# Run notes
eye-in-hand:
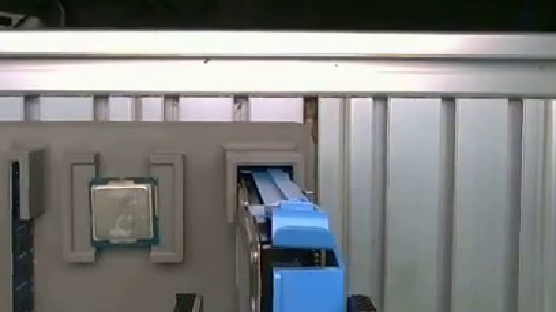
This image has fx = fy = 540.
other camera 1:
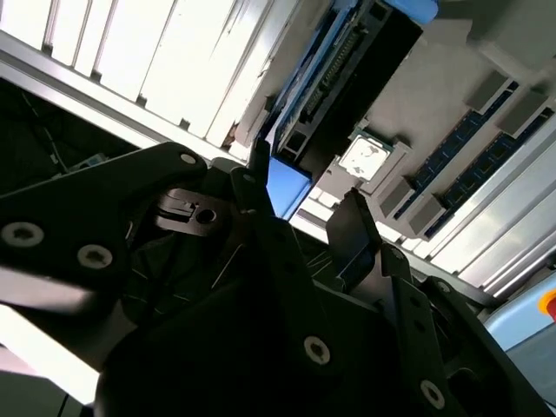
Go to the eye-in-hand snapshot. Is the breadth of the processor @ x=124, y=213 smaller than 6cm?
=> yes
